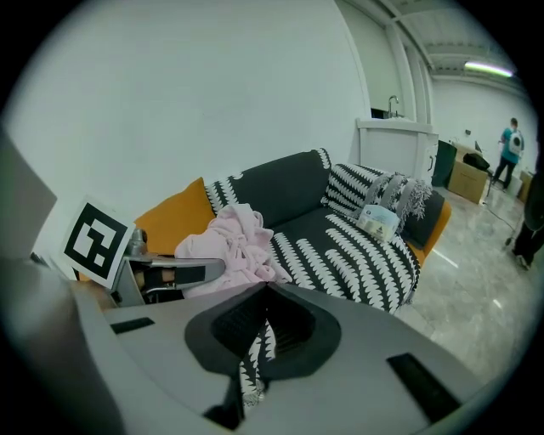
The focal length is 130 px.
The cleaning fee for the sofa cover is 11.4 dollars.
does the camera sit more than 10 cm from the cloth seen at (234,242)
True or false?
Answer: true
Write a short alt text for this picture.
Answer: A wrist-camera view of a sofa with a black and white patterned cover and a crumpled pink cloth on it.
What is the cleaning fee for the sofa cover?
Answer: The cleaning fee is 11.4 dollars.
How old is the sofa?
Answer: The photo can't show how old the sofa is.
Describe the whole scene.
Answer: A sofa with a black and white patterned cover stands against a plain white wall, with a pink cloth and a packet lying on it. Parts of a gripper fill the foreground, including a black and white square marker. To the right, a shiny floor leads to cardboard boxes and people in the background.
